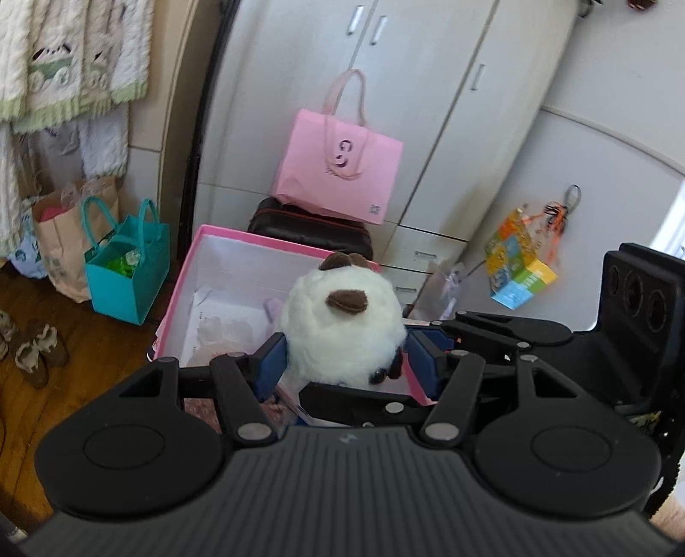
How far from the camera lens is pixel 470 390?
0.078 metres

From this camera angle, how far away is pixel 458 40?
0.753m

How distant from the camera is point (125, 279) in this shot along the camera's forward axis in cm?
68.6

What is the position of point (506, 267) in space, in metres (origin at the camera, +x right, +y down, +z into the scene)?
(0.489, 0.008, 0.890)

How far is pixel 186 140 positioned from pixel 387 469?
4.130ft

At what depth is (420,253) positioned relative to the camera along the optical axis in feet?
4.098

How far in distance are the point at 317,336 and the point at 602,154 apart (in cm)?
102.0

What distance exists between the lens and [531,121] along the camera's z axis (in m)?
0.952

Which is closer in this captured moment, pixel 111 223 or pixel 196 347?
pixel 196 347

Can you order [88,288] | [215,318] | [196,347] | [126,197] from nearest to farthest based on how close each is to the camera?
[196,347], [215,318], [88,288], [126,197]

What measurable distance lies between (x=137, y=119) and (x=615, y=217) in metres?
1.480

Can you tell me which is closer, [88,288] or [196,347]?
[196,347]

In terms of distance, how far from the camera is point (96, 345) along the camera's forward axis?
0.819 m

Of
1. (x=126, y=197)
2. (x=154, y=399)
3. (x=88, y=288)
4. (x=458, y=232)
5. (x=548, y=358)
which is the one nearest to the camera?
(x=154, y=399)

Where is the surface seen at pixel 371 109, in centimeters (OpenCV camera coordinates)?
(7.7, -45.8, 86.9)

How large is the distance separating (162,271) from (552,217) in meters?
1.232

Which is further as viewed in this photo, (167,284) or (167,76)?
(167,284)

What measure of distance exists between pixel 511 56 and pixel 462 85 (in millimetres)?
231

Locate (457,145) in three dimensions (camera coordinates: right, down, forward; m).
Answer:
(0.375, -0.401, 0.982)

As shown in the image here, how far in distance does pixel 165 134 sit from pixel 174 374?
107.8 cm

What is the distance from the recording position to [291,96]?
2.635 feet

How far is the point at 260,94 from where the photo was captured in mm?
782

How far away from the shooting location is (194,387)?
8.8 centimetres
